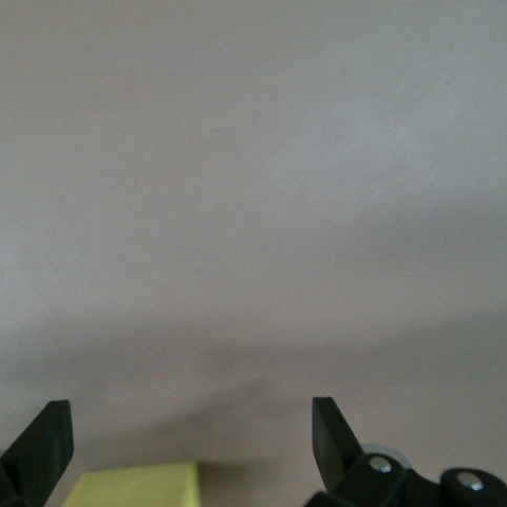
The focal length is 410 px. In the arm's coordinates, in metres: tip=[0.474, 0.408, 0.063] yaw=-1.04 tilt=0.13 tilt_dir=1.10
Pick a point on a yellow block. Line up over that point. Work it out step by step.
Yellow block: at (158, 485)
Spot straight below the gripper: (209, 359)
Error right in the picture ≈ -0.025 m
Error up in the picture ≈ -0.059 m
Picture right, in the arm's axes = (cos(yaw), sin(yaw)) = (cos(-1.04), sin(-1.04)) = (0.506, -0.862)
Picture up, in the arm's axes = (-sin(yaw), cos(yaw)) = (0.862, 0.506)
Move = error right * picture right + error up * picture up = -0.025 * (0.506, -0.862) + (-0.059) * (0.862, 0.506) = (-0.064, -0.008) m
New position = tip + move = (0.474, 0.408) + (-0.064, -0.008) = (0.410, 0.400) m
Distance to move = sqrt((-0.064)^2 + (-0.008)^2) = 0.064 m
Lined up already (within 0.02 m)? 0.064 >= 0.02, so no
